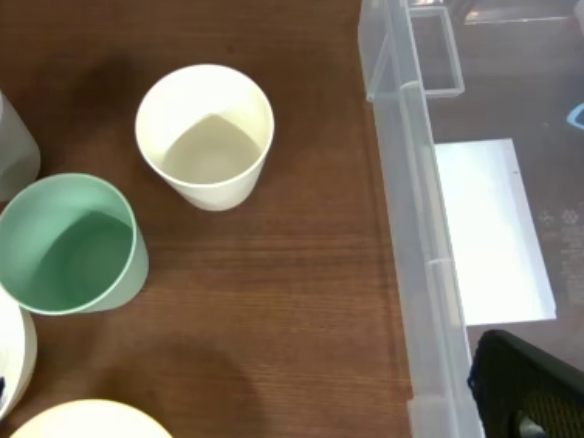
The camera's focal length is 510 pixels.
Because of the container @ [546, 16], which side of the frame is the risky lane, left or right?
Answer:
right
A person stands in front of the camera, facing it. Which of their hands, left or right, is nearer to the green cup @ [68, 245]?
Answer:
right
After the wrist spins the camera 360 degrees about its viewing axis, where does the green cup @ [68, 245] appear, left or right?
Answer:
left
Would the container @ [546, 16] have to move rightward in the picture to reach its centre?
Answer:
no
